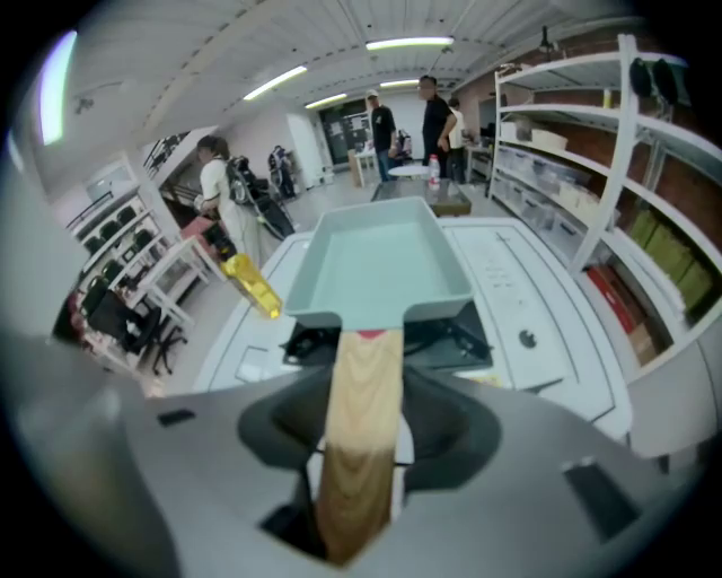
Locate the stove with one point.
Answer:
[530,292]

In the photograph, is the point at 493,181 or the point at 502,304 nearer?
the point at 502,304

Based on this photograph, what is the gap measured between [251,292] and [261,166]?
6380 millimetres

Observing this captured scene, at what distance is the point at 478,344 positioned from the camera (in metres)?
0.127

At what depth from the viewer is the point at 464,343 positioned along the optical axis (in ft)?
0.466

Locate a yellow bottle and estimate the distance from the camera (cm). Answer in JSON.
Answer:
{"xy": [249, 283], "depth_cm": 25.5}

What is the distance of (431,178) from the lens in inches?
40.65

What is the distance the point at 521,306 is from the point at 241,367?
439 millimetres

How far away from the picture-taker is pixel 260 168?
433.4 cm

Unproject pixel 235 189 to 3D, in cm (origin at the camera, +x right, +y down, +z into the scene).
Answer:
(-101.0, -73.6, 101.2)

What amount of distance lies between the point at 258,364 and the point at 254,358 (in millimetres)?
18

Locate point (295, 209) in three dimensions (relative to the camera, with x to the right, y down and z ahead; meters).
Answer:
(-1.684, -1.777, 3.651)

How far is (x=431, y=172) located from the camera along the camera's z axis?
1.009 metres

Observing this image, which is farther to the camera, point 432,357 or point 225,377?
point 225,377

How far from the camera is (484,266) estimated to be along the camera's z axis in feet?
0.684

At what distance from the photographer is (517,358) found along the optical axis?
0.122 metres

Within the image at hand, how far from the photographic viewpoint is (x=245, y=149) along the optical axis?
3.803 meters

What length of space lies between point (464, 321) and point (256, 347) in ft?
1.127

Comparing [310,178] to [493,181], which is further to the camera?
[310,178]
